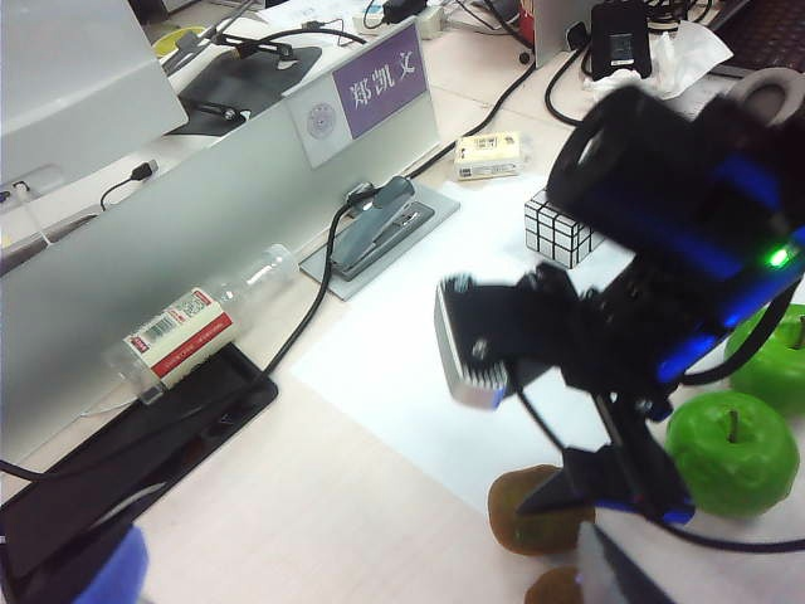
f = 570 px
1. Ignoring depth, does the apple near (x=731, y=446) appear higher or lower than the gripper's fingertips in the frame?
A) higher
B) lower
A)
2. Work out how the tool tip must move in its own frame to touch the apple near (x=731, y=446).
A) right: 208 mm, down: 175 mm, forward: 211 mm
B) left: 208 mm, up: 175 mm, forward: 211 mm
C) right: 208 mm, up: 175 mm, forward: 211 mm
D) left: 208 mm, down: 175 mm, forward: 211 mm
A)
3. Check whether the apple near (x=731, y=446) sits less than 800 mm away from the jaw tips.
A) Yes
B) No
A)
